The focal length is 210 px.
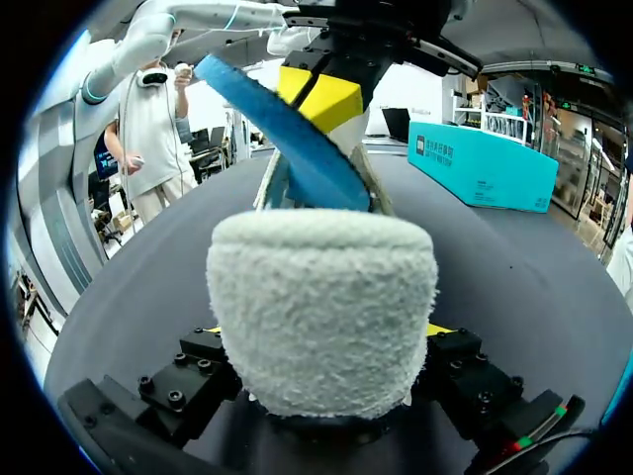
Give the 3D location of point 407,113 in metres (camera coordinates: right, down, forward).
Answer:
(0.462, -0.793, 1.025)

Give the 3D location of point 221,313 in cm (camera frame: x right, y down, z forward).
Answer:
(-3.0, 1.9, 4.9)

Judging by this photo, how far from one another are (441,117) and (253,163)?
175.43 inches

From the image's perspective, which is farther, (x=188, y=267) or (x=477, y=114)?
(x=477, y=114)

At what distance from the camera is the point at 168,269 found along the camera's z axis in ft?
0.64

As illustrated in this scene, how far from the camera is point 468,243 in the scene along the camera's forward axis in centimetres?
22.2

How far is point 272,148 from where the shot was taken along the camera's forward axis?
3.664 ft

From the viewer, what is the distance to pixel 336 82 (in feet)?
0.23

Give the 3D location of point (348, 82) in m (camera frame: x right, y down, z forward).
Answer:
(0.007, -0.070, 0.070)

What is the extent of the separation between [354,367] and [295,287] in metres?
0.03

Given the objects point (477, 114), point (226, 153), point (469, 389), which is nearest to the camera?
point (469, 389)

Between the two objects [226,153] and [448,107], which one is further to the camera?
[448,107]

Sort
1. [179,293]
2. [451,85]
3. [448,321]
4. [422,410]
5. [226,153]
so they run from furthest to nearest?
[451,85], [226,153], [179,293], [448,321], [422,410]

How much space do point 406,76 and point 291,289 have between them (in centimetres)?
470.3

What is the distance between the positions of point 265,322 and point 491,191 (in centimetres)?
41.8

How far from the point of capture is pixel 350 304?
0.142 ft

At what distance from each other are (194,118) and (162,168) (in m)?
3.51

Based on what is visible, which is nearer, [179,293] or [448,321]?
[448,321]

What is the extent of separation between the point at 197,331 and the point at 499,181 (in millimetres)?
457

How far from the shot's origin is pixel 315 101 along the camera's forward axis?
0.07m

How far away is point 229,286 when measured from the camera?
4.5 cm

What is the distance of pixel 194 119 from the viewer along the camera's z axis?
9.262ft

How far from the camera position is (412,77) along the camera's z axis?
2980mm
